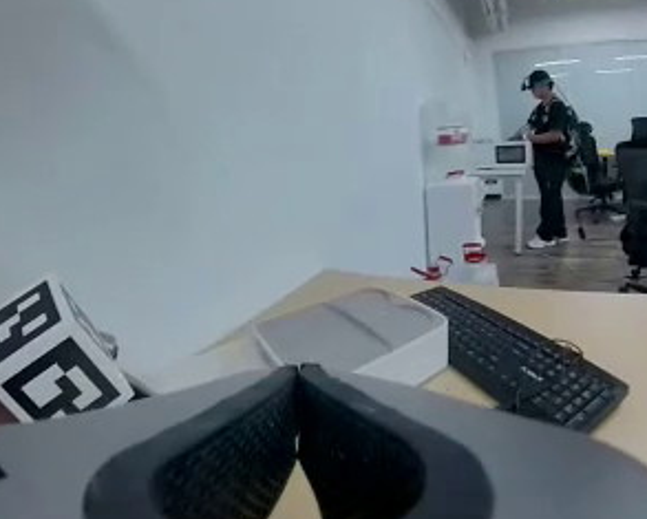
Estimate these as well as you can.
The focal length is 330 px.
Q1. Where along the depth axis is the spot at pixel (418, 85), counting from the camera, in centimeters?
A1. 170 centimeters

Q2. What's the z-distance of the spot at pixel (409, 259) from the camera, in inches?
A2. 66 inches

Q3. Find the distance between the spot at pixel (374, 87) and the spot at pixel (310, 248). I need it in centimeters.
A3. 75 centimeters

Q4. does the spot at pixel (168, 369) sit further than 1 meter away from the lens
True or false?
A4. false

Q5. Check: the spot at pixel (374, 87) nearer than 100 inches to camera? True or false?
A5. true

